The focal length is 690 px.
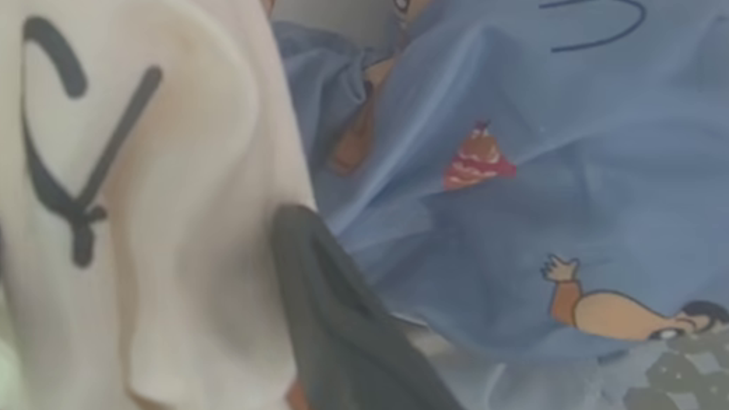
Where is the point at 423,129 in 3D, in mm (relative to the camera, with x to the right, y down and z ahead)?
(11, -15, 147)

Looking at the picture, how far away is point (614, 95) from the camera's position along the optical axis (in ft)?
0.445

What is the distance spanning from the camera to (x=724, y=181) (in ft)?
0.451

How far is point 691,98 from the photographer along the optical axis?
5.40 inches

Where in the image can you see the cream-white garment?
[45, 66]

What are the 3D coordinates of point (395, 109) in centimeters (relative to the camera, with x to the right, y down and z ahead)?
(0.6, -2.0, 15.1)

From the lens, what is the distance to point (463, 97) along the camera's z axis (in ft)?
0.468

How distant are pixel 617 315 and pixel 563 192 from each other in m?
0.026

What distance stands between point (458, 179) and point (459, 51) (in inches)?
1.00

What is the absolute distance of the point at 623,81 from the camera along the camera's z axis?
136mm

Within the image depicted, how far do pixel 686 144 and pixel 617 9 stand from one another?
29 millimetres

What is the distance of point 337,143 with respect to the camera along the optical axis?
16.2 cm

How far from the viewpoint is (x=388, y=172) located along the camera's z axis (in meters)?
0.150

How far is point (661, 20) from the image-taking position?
14.7 cm
